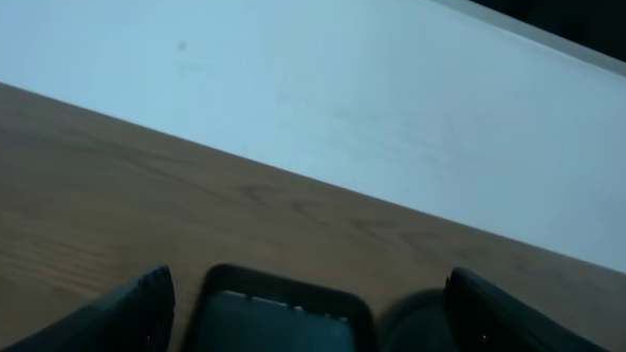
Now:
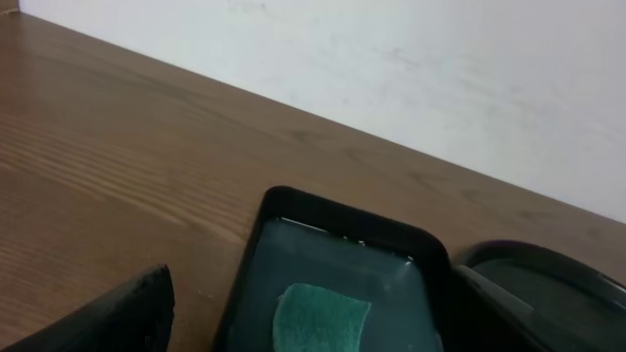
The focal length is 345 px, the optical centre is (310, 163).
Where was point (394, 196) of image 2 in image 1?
[337, 249]
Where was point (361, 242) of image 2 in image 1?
[297, 308]
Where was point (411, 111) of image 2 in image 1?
[356, 160]
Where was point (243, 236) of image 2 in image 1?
[186, 312]
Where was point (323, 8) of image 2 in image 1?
[268, 71]
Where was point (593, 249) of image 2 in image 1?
[517, 283]
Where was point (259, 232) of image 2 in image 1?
[202, 309]
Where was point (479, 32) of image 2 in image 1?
[411, 91]
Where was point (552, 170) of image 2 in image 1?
[485, 208]
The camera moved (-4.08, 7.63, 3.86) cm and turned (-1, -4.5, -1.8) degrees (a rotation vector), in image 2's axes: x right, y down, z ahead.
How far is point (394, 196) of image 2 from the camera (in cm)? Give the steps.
In image 1: (337, 249)
Lens distortion: small
With the camera's turn undone = (337, 249) rotated by (1, 4.5, 1.8) degrees = (362, 245)
Parallax in y = 245 - 196 = 49 px
Pixels from centre = 245 - 163 = 82 px
Depth = (focal length · move down - pixels from centre · move ahead) / parallax = (345 · 7.63 - 82 · 3.86) / 49 = (2632.35 - 316.52) / 49 = 2315.83 / 49 = 47.3 cm
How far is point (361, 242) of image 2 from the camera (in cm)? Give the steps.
In image 1: (297, 308)
Lens distortion: small
With the camera's turn undone = (297, 308) rotated by (1, 4.5, 1.8) degrees = (320, 301)
Parallax in y = 301 - 242 = 59 px
Pixels from centre = 301 - 163 = 138 px
Depth = (focal length · move down - pixels from centre · move ahead) / parallax = (345 · 7.63 - 138 · 3.86) / 59 = (2632.35 - 532.68) / 59 = 2099.67 / 59 = 35.6 cm
